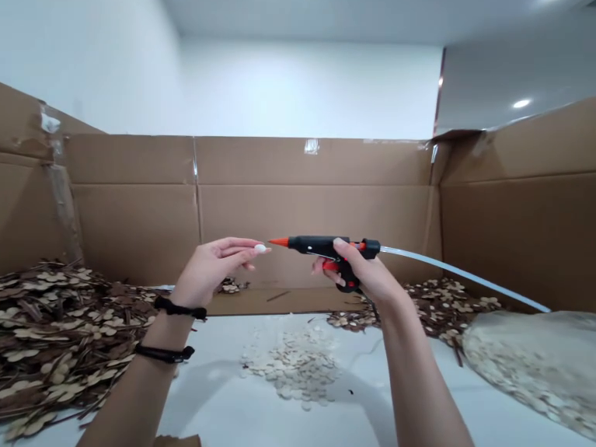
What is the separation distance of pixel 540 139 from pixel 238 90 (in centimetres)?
172.5

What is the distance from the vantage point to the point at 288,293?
2.431 ft

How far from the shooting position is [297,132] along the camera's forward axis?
1.789 m

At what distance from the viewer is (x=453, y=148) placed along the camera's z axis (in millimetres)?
777

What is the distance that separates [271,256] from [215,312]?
0.998 ft

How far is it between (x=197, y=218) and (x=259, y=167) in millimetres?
275

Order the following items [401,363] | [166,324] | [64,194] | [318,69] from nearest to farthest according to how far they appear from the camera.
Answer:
[166,324]
[401,363]
[64,194]
[318,69]

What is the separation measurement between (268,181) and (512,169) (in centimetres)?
57.8

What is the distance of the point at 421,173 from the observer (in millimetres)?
793

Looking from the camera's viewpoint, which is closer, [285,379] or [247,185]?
[285,379]

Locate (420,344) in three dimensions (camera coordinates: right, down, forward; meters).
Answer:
(0.129, 0.171, 0.266)

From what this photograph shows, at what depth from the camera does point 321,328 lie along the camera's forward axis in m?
0.552

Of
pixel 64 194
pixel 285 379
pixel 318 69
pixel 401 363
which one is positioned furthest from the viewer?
pixel 318 69

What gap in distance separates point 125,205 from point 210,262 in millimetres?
628

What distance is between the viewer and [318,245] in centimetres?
27.6

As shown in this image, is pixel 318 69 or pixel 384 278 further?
pixel 318 69

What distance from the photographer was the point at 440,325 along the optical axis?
584 mm

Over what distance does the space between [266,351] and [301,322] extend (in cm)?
14.0

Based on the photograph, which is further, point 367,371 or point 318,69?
point 318,69

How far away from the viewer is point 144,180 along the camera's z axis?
68.3 cm

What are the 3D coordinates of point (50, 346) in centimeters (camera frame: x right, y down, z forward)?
(-42.1, 27.6, 36.6)

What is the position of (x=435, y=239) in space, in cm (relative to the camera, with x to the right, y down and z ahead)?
(45.5, 7.4, 86.0)

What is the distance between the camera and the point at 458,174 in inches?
28.91
